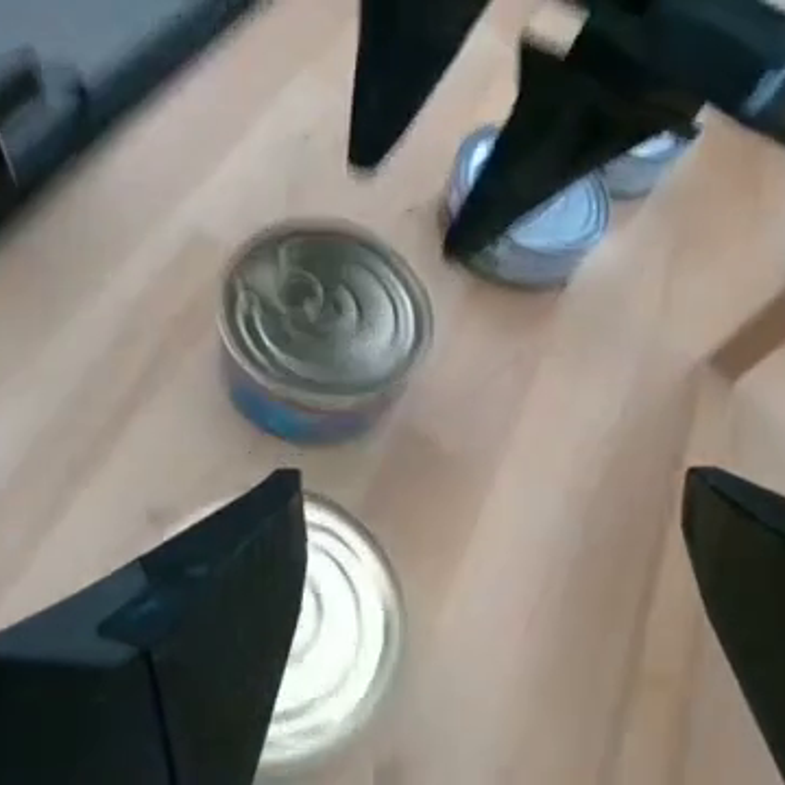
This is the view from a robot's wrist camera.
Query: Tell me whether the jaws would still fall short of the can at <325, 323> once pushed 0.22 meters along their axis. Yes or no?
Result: No.
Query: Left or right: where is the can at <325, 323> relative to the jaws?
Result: The can at <325, 323> lies to the gripper's left.
